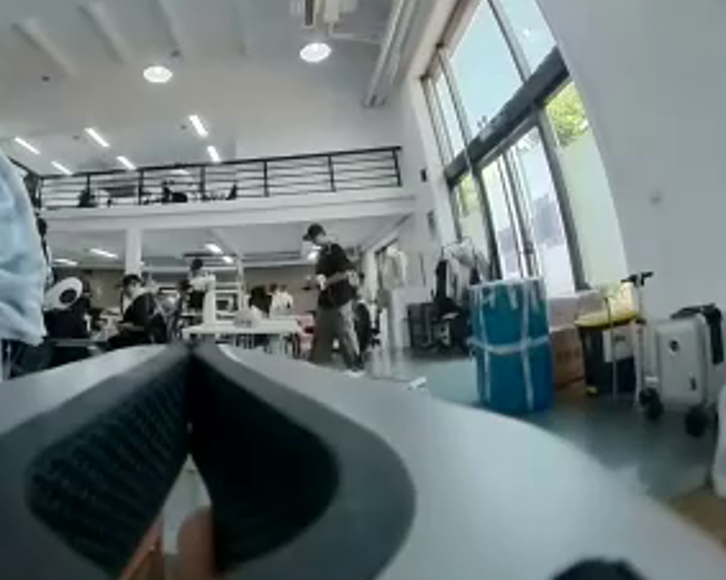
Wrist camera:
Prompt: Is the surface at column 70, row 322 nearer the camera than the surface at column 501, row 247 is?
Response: Yes

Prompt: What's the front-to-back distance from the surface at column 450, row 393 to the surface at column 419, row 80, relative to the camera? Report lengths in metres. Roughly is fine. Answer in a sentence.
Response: I'd say 2.6 meters.

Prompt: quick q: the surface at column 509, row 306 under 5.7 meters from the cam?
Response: Yes

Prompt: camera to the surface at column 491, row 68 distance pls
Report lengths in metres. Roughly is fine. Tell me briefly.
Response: Estimated at 4.7 meters.

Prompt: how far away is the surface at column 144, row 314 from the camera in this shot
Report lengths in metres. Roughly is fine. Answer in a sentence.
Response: It's 3.5 meters away.

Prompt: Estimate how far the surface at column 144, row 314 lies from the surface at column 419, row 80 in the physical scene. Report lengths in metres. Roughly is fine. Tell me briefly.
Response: Around 5.9 meters.

